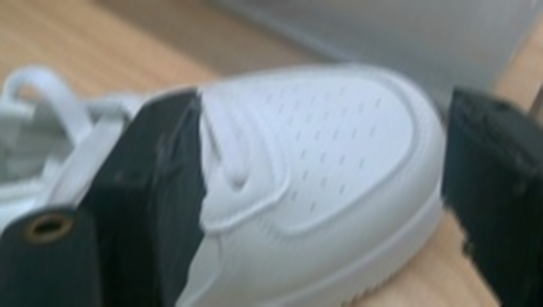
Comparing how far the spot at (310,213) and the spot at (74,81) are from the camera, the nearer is the spot at (310,213).
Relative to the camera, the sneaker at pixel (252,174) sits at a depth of 173 mm.
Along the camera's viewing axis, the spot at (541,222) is 73 mm out.
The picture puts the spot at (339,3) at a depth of 327 mm.
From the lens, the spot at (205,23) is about 325 mm away.
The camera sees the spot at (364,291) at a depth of 208 mm.
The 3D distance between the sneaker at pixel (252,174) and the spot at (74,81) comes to 172 mm.
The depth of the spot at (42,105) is 166 mm.
